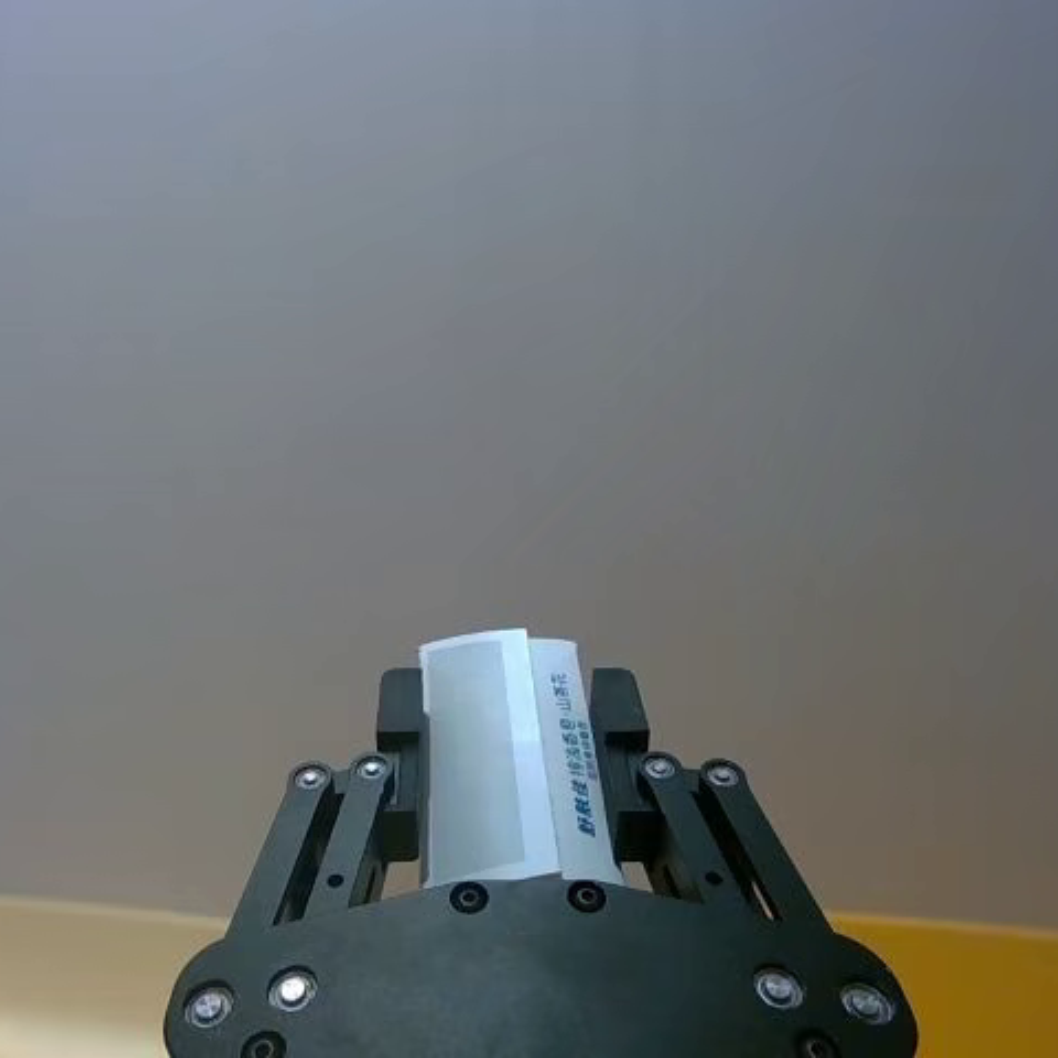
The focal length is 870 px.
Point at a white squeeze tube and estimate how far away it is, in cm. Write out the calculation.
Pixel: (514, 805)
Edges: (426, 759), (593, 756)
Size in pixels = √((593 − 426)² + (759 − 756)²) = 167 px
Real size ≈ 3.1 cm
Distance from the camera = focal length × real size ÷ size in pixels = 870 × 3.1 ÷ 167 = 16.1 cm
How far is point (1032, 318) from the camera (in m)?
0.30
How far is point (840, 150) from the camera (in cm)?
30.3
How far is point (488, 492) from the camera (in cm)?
36.2
